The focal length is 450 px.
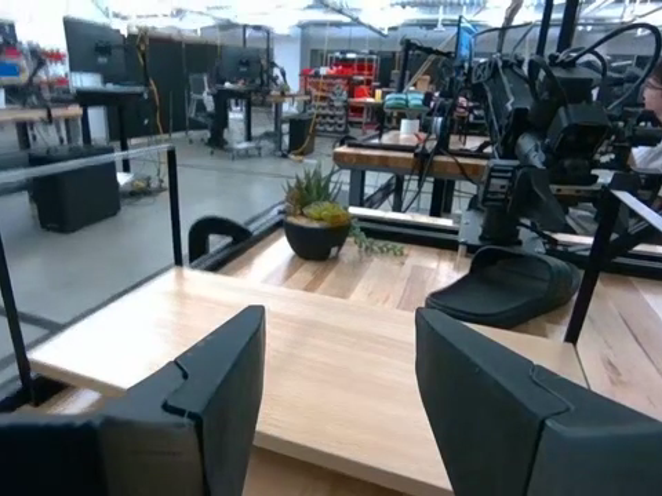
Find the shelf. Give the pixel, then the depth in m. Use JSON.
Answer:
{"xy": [317, 343], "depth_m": 0.375}

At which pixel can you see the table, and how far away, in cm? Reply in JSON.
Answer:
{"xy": [455, 167], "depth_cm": 174.1}

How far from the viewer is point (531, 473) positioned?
62 millimetres

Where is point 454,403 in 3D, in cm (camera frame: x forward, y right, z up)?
(8.4, 2.3, -2.9)

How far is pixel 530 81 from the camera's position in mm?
577

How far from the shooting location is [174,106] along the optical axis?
4674 millimetres

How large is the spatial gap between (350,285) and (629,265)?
0.43m

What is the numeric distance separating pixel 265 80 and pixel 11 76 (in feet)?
7.75

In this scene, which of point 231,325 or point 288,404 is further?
point 288,404

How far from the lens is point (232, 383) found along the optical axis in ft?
0.24

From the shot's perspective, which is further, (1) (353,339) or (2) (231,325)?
(1) (353,339)

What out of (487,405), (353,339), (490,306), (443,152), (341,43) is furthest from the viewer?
(341,43)

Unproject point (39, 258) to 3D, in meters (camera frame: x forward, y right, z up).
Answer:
(2.862, -1.952, -0.070)

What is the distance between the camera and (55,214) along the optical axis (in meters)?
3.31

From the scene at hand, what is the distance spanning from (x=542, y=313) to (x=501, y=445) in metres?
0.51

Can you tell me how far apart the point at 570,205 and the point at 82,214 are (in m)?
3.70

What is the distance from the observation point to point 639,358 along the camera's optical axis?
1.523ft

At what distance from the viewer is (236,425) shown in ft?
0.25

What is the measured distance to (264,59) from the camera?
4.72m
